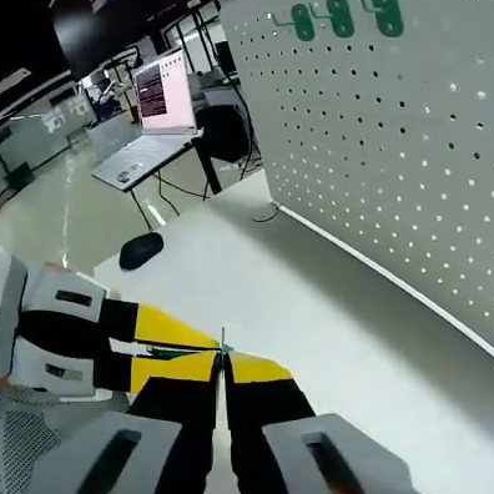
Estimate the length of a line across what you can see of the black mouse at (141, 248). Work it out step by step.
Real span ≈ 10.2 cm
Endpoints: (118, 264), (161, 235)
Span in pixels = √((161 - 118)² + (264 - 235)²) = 52 px
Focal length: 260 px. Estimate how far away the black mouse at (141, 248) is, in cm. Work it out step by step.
Distance from the camera = focal length × real span / span in pixels = 260 × 10.2 / 52 = 51.0 cm
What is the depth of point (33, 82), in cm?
438.9
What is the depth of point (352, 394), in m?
0.208
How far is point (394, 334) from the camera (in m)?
0.239
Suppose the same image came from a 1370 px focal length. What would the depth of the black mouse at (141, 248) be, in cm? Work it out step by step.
Distance from the camera = focal length × real span / span in pixels = 1370 × 10.2 / 52 = 268.7 cm
